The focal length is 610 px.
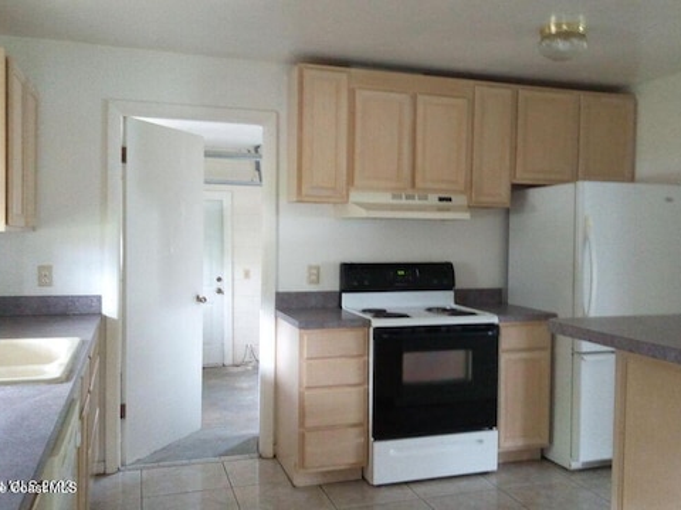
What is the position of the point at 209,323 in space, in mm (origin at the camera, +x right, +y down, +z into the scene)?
(-1308, 688, 6216)

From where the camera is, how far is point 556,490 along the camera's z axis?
3208 millimetres

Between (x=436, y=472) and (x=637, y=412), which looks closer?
(x=637, y=412)

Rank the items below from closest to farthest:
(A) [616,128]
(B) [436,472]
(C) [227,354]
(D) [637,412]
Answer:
(D) [637,412]
(B) [436,472]
(A) [616,128]
(C) [227,354]

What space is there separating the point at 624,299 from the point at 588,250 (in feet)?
1.29

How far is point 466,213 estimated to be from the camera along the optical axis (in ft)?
12.1

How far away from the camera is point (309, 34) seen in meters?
3.13

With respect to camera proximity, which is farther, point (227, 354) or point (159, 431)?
point (227, 354)

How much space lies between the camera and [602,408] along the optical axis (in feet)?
11.3

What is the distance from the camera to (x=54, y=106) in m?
3.37

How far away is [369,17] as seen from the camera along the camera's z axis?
9.41 ft

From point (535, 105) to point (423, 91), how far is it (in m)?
0.76

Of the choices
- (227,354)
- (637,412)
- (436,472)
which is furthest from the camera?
(227,354)

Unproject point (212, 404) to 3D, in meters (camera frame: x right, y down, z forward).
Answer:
(-1.00, 1.17, 4.85)

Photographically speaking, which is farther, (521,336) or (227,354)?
(227,354)

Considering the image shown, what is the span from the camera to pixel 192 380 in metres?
4.01

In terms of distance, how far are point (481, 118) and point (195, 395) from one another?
2.55m

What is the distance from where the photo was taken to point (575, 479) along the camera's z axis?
335cm

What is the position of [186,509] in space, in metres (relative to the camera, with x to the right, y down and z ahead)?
(-0.74, 1.23, 3.01)

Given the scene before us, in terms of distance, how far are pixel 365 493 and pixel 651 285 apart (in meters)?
2.02

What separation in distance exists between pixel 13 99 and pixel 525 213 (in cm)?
286

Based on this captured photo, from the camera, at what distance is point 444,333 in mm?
3291

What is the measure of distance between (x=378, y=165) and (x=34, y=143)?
1812mm
